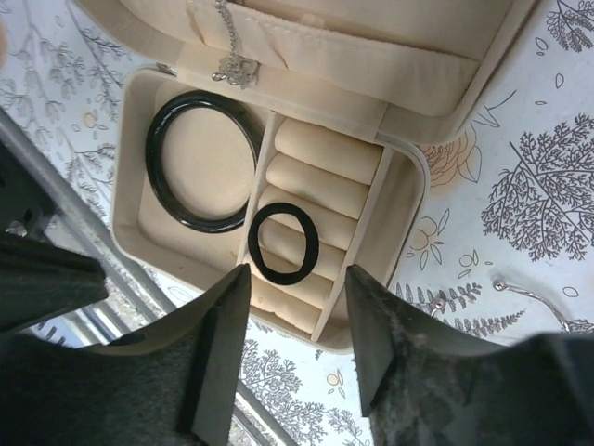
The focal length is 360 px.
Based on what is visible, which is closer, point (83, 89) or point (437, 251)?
point (437, 251)

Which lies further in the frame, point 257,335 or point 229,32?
point 257,335

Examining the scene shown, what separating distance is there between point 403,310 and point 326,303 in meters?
0.083

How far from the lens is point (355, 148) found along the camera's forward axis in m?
0.154

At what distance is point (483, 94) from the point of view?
0.101 meters

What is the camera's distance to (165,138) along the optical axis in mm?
206

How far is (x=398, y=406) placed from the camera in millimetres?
73

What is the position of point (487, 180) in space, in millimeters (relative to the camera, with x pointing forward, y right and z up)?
(161, 83, 21)

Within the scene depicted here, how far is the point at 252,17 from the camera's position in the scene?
12.2cm

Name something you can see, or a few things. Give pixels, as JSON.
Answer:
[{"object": "smaller black ring", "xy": [285, 210]}]

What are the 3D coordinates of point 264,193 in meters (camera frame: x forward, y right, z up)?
(0.173, -0.017, 0.016)

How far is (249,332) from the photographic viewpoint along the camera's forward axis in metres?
0.227

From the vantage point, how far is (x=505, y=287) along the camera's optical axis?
0.544 feet

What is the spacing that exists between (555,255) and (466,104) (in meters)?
0.094

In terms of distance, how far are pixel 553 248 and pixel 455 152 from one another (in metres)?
0.060

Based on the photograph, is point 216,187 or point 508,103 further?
point 216,187

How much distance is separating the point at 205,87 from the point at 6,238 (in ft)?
0.321

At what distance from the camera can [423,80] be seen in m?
0.116
